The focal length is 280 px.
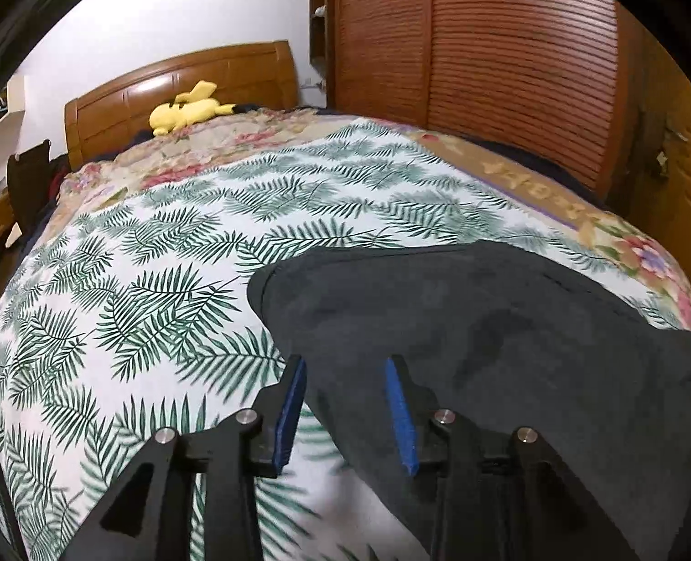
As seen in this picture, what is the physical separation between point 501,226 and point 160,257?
0.516 meters

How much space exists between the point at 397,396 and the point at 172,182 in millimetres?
789

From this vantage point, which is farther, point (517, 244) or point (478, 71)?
point (478, 71)

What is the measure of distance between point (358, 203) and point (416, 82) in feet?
2.597

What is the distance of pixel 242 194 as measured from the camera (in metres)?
0.486

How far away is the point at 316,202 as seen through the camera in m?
0.441

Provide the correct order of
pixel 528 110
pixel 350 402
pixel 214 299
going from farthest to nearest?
pixel 528 110 → pixel 214 299 → pixel 350 402

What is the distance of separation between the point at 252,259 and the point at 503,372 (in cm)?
29.7

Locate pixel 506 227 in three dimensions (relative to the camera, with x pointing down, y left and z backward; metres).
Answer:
(-0.084, -0.247, -0.376)

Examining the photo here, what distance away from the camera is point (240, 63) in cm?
119.4

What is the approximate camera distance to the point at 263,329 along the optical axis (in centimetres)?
24.8

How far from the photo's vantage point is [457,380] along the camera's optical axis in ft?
0.408

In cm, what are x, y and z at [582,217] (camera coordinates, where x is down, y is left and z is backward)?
(-12.3, -43.8, -37.0)

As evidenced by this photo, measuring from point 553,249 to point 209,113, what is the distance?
1.508 meters

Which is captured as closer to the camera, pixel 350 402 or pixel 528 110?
pixel 350 402

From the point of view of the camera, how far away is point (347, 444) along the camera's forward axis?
12.0 cm

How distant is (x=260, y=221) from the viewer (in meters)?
0.403

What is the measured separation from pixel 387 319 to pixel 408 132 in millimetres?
677

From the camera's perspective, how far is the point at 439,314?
0.484ft

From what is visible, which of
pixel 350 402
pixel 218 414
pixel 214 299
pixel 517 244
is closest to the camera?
pixel 350 402

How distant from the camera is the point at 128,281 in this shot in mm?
306

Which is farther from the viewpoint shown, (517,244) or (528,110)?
(528,110)

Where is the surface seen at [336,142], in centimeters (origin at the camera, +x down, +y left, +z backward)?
(-38.3, 2.6, -71.2)
